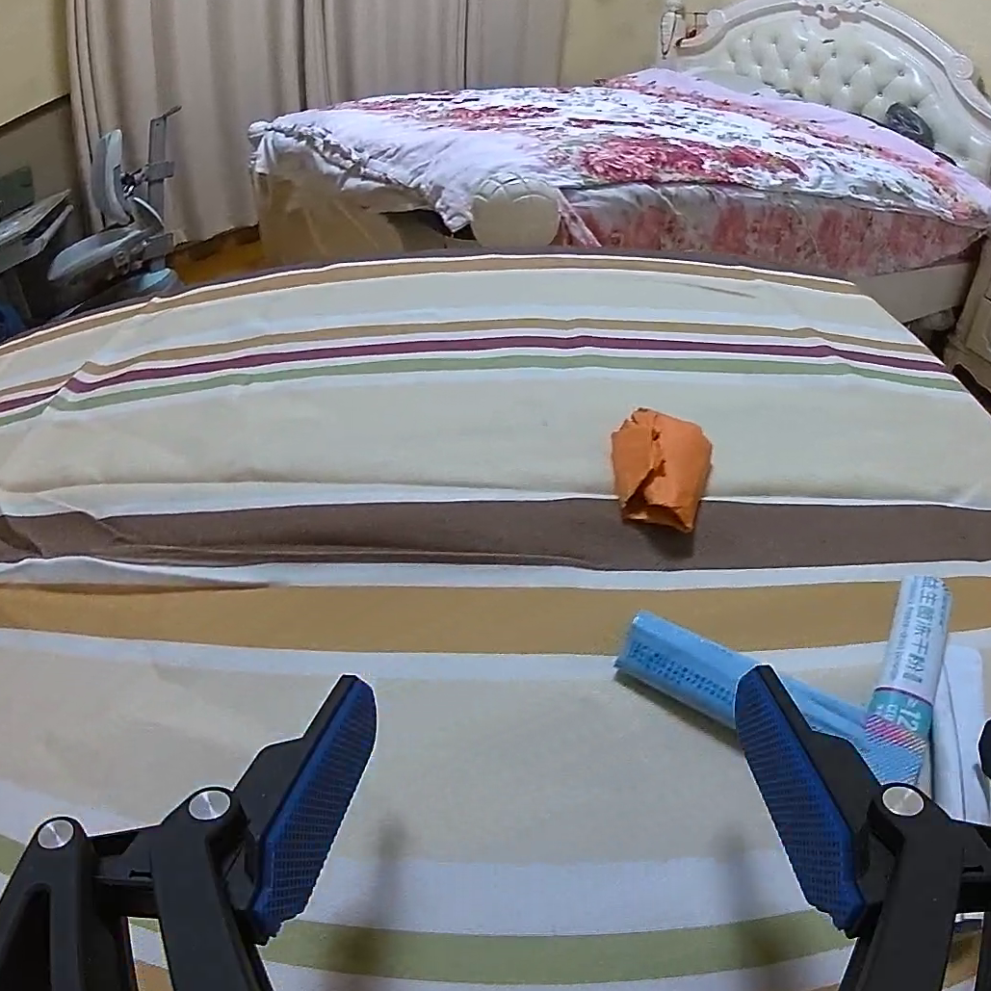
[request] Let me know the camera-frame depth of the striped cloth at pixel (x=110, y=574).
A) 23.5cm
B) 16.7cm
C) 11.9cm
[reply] B
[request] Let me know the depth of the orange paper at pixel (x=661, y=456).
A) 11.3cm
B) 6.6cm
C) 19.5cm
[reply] C
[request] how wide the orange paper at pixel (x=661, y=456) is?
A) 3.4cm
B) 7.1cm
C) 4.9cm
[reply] A
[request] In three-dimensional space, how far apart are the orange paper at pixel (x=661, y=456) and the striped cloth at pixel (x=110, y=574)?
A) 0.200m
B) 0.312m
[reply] A
